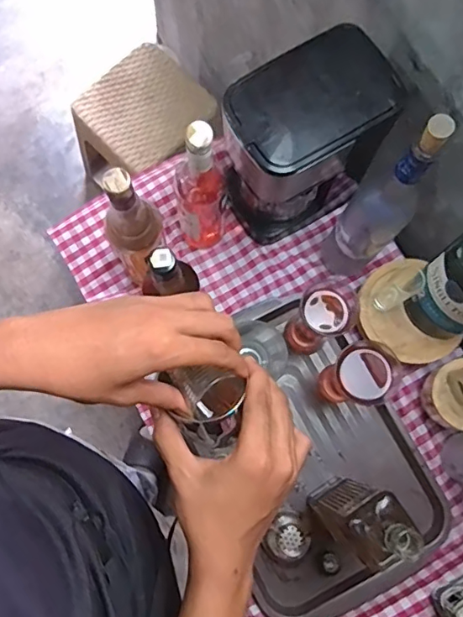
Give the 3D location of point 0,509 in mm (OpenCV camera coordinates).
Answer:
(-157, 136, 341)

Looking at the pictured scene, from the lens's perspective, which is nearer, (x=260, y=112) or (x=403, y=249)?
(x=260, y=112)

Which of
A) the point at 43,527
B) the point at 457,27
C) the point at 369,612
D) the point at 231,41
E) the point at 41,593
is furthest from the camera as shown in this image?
the point at 231,41

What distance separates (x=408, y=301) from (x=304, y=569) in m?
0.414

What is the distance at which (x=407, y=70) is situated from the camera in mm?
700

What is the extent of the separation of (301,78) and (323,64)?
2.9 centimetres

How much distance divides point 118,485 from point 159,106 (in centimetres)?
111.2

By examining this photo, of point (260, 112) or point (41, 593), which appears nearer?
point (41, 593)

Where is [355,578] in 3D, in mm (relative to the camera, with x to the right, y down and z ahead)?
(173, 383, 738)

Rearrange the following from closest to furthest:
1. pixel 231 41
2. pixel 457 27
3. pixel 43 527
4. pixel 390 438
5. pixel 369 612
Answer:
pixel 43 527 → pixel 457 27 → pixel 369 612 → pixel 390 438 → pixel 231 41

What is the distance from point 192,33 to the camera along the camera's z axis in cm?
138.2

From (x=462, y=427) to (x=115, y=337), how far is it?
0.573m

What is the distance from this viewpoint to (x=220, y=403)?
43.6 centimetres

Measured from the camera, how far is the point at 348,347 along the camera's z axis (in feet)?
2.123

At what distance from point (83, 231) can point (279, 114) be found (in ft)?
1.284

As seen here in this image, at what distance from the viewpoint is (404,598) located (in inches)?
28.00

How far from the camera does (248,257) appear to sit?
2.804 ft

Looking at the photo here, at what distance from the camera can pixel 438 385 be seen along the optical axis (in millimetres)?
738

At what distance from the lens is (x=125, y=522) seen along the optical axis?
0.434 meters

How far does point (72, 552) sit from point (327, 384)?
0.517 meters

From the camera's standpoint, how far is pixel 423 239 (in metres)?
0.807

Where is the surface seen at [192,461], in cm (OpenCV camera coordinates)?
(-3.1, 11.9, 40.2)

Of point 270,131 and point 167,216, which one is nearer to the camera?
point 270,131
